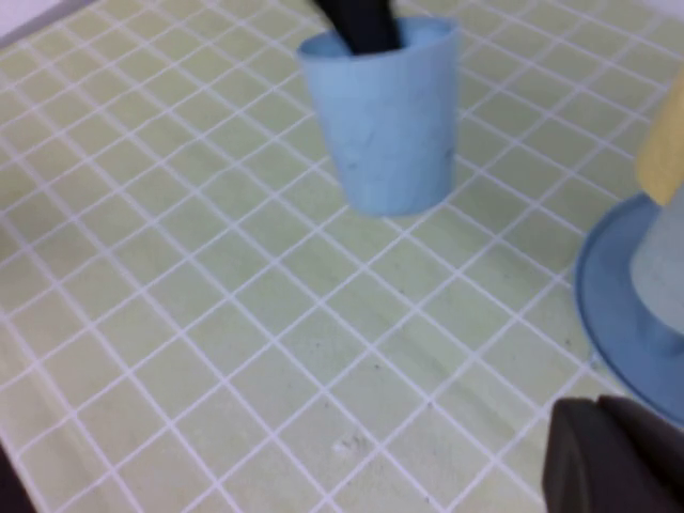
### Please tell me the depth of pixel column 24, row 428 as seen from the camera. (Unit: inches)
17 in.

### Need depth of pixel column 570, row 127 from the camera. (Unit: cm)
52 cm.

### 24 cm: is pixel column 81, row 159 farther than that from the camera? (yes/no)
Yes.

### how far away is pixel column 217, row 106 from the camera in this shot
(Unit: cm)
59 cm.

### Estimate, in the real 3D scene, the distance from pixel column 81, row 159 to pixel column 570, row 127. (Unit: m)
0.42 m.

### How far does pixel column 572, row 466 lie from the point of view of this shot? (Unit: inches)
4 in.

